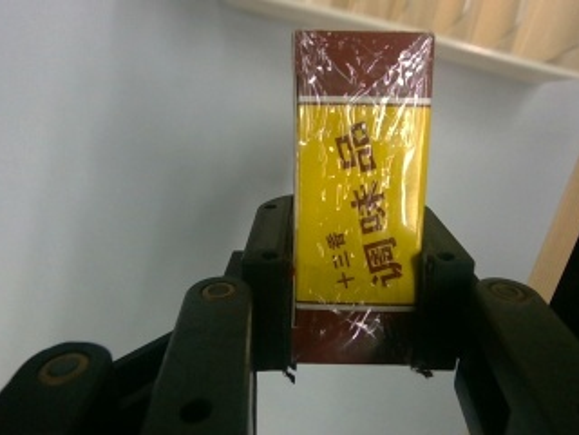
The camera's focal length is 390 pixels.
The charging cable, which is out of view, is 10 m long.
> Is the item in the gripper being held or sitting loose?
It's being held between the gripper's two jaws.
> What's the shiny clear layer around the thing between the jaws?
Clear plastic wrap
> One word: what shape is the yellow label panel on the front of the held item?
Rectangular
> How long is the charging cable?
The charging cable is 10 m long.
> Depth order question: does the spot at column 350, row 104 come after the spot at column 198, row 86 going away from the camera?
no
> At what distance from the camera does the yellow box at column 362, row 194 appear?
8.2 centimeters
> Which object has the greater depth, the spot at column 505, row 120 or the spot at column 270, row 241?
the spot at column 505, row 120
